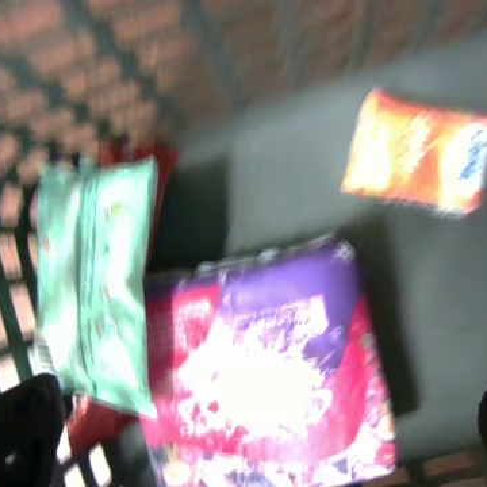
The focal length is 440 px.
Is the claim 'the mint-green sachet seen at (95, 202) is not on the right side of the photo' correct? Yes
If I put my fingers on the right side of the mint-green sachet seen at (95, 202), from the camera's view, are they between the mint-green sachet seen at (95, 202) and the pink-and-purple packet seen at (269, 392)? Yes
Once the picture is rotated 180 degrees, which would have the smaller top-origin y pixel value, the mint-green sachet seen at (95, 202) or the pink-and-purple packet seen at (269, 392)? The pink-and-purple packet
